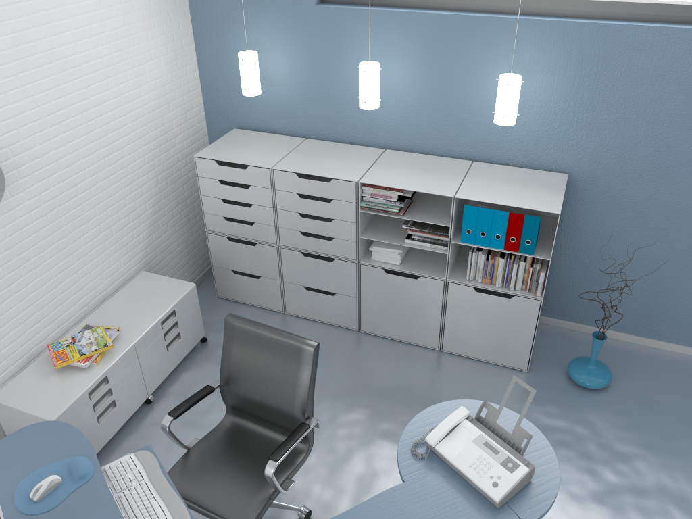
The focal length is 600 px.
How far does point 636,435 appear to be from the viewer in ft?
11.0

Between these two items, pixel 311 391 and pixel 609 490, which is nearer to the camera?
pixel 311 391

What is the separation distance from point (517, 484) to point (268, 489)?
1.06 metres

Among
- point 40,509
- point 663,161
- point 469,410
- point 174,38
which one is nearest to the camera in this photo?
point 40,509

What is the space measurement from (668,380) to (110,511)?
128 inches

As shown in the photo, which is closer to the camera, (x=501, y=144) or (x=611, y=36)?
(x=611, y=36)

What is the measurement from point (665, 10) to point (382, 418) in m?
2.66

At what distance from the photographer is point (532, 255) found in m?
3.37

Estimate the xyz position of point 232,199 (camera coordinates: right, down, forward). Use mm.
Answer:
(-755, -397, 3975)

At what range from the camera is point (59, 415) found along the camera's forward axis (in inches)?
116

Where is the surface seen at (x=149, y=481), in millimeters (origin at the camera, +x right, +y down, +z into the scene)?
(-765, 865, 2334)

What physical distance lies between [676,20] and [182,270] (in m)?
3.51

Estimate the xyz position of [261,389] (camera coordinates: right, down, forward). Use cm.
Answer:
(-39, 60, 278)

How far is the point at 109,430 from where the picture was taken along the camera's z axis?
331 centimetres

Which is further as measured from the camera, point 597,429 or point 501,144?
point 501,144

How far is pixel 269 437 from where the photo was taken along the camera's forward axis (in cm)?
289

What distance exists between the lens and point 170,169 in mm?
4130

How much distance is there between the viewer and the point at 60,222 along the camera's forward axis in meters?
3.30

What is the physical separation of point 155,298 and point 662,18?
3250 millimetres

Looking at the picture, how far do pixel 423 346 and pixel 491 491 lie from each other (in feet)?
6.18

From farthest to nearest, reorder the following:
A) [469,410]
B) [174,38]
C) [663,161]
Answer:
1. [174,38]
2. [663,161]
3. [469,410]

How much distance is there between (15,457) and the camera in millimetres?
2375

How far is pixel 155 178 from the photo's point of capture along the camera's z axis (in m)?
4.00
